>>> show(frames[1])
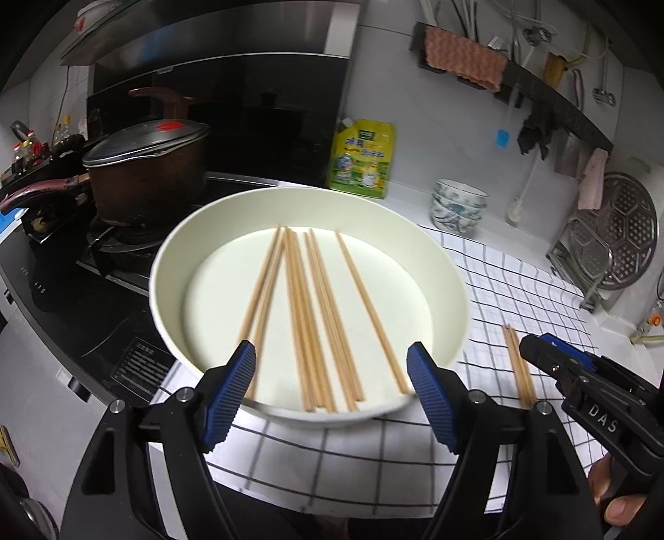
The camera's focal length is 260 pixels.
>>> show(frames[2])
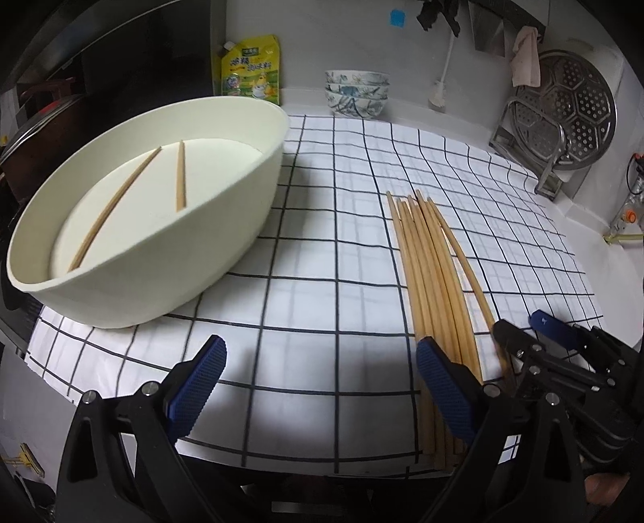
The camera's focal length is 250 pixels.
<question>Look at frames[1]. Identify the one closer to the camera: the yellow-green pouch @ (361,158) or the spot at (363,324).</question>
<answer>spot at (363,324)</answer>
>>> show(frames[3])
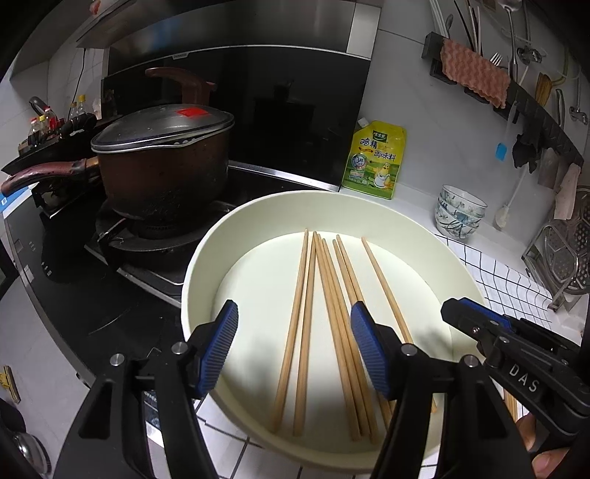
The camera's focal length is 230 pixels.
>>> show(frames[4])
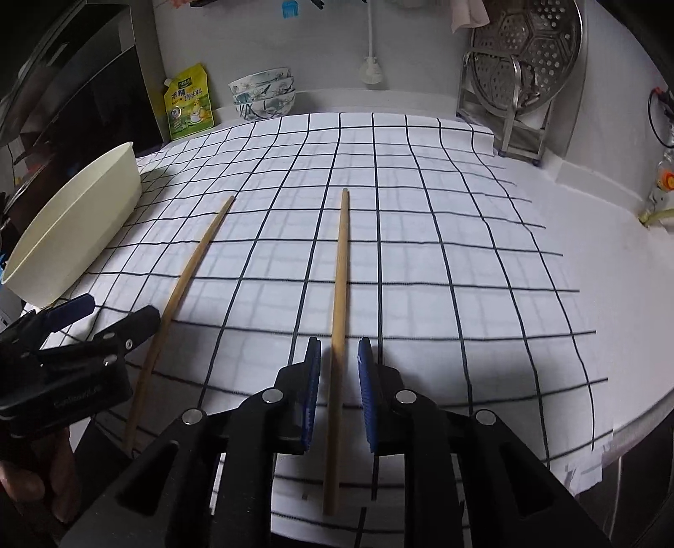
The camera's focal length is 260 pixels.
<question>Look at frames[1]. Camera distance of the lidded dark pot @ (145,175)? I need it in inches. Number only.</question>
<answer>8.4</answer>
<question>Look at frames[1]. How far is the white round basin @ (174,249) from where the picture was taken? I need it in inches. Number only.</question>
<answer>8.2</answer>
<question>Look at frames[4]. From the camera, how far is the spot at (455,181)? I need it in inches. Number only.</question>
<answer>9.2</answer>
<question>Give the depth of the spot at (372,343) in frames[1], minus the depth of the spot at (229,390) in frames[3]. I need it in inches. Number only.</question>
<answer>3.4</answer>
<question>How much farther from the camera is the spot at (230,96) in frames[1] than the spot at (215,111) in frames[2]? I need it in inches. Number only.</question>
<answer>6.7</answer>
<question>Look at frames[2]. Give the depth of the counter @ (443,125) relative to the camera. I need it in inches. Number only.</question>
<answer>18.3</answer>
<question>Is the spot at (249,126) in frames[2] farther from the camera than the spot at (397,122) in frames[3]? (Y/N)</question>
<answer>N</answer>
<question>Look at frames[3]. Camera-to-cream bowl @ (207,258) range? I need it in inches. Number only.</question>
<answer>7.1</answer>
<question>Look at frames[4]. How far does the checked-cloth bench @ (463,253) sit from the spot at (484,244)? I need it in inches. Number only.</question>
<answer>1.0</answer>
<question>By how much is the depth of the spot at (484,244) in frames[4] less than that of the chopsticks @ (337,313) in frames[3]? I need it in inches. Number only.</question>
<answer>1.2</answer>
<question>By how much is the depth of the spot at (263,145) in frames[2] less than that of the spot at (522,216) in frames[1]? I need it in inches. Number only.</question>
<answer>11.6</answer>
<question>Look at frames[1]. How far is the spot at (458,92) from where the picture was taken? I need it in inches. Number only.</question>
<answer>15.4</answer>
